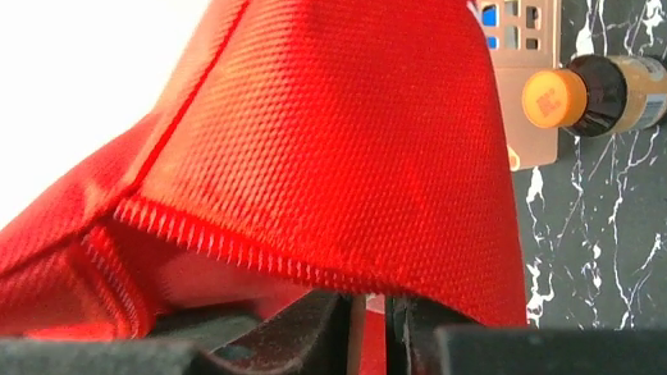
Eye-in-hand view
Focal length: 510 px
**Question:** Operator question: is the brown bottle @ (597, 96) to the gripper's left in this view? Reply YES or NO.
**Answer:** NO

**Question:** Operator question: is the fabric @ (213, 211) to the gripper's left in this view? Reply YES or NO.
**Answer:** YES

